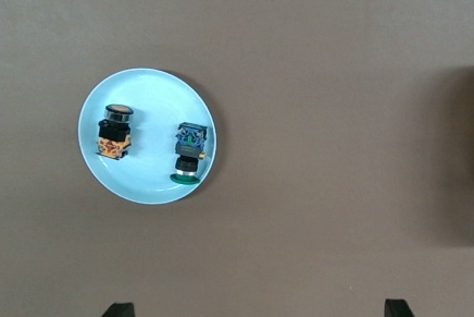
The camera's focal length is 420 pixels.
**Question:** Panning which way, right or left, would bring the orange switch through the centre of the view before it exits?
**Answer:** left

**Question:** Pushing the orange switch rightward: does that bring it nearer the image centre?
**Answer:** yes

